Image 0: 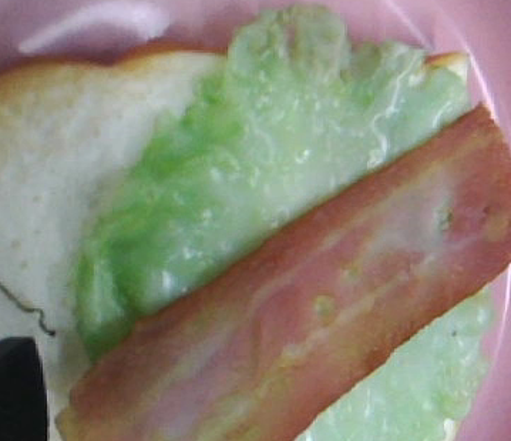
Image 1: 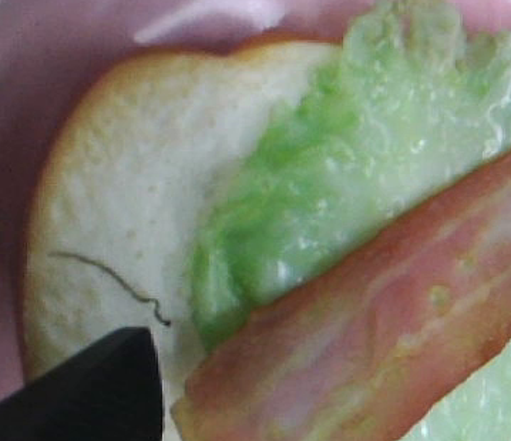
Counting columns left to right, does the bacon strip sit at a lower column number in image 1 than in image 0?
no
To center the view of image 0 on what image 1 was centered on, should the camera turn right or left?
left
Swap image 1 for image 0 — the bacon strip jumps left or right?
left
